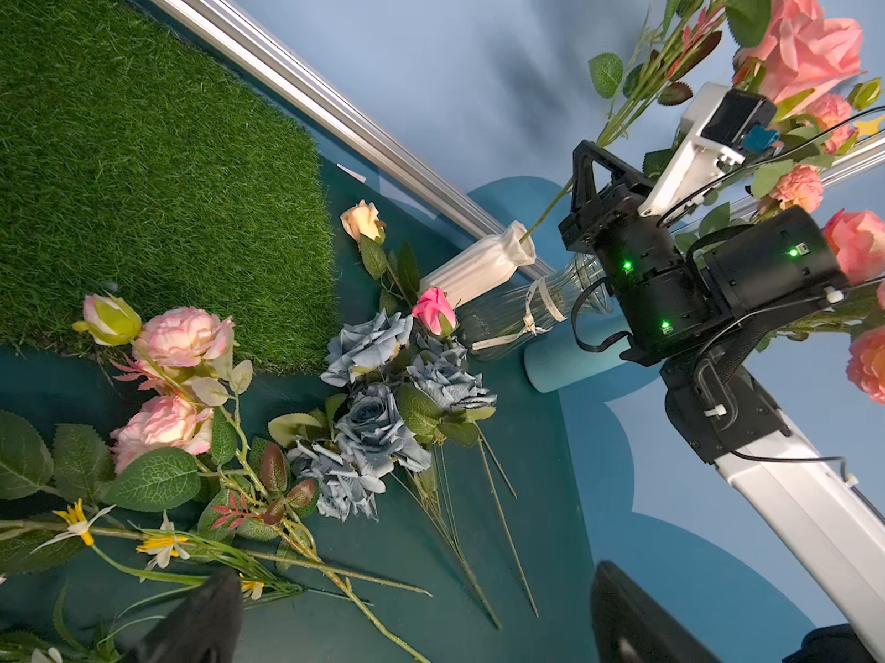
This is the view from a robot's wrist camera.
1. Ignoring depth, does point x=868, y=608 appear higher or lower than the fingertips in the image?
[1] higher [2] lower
[2]
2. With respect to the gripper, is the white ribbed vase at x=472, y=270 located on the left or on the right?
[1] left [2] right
[2]
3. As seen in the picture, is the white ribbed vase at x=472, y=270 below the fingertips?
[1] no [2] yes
[1]
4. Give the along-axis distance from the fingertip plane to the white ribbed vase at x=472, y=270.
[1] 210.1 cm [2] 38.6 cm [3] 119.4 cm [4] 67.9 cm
[2]
